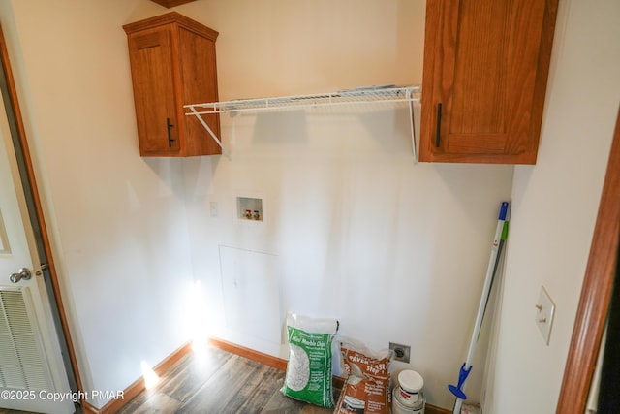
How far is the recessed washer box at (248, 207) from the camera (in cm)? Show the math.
Edges: (236, 209), (262, 209)
True size: about 18.3 cm
Apparent size = 262 - 236 = 26 px
Focal length: about 280 px
Distance = focal length * true size / apparent size = 280 * 18.3 / 26 = 197.1 cm
